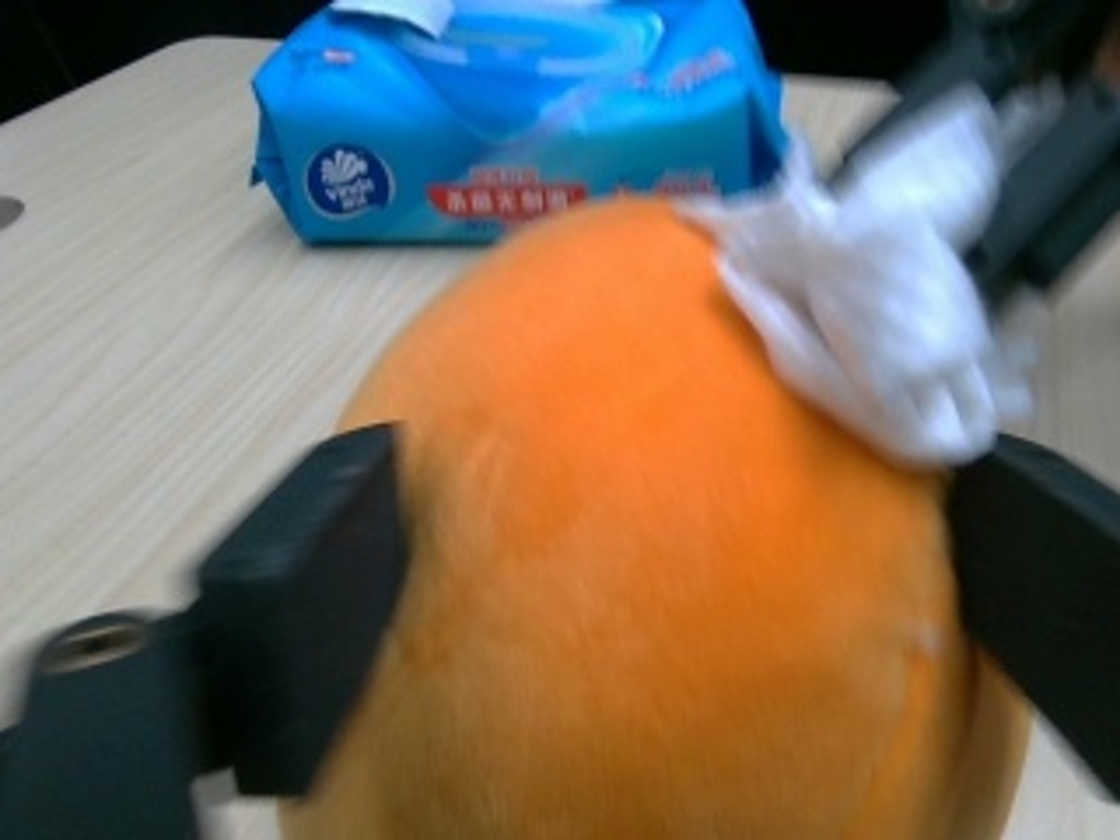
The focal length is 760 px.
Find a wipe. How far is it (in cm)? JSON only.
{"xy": [848, 288], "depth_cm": 8.5}
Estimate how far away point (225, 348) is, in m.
0.273
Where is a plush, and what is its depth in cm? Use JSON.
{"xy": [680, 666], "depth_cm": 7.2}
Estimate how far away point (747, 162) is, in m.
0.282
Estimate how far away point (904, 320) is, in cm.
8.0
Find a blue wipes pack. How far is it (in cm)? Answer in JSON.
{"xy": [477, 117], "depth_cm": 27.3}
